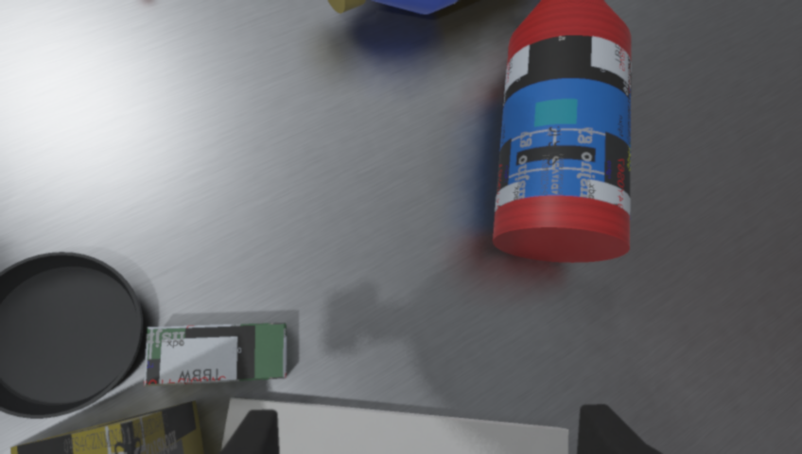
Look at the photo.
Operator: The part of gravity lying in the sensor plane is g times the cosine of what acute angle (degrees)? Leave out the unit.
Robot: 72
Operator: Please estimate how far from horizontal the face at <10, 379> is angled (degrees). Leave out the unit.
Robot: 0
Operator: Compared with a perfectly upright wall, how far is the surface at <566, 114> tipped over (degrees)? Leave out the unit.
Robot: 66
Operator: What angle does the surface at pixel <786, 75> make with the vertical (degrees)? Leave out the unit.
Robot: 90
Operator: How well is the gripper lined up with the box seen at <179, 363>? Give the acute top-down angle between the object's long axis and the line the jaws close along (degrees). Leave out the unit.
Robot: 2
